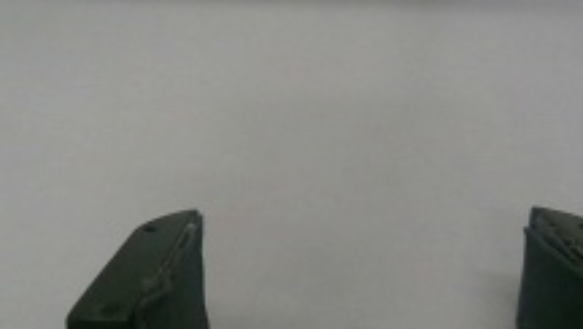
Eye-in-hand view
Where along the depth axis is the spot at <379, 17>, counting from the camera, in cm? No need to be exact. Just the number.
16

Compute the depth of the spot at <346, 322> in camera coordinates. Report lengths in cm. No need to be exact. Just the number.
11

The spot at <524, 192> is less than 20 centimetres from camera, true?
yes

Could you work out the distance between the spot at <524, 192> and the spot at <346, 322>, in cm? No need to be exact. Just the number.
5

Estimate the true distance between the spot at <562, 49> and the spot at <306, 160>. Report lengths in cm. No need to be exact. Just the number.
7

